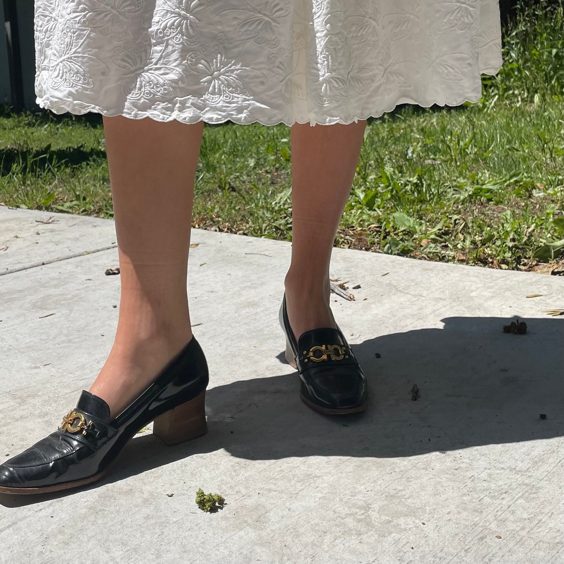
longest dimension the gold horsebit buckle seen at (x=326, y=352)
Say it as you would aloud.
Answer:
five centimetres
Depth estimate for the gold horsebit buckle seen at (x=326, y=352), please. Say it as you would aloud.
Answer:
one hundred twenty-one centimetres
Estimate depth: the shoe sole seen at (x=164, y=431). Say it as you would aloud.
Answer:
one hundred thirteen centimetres
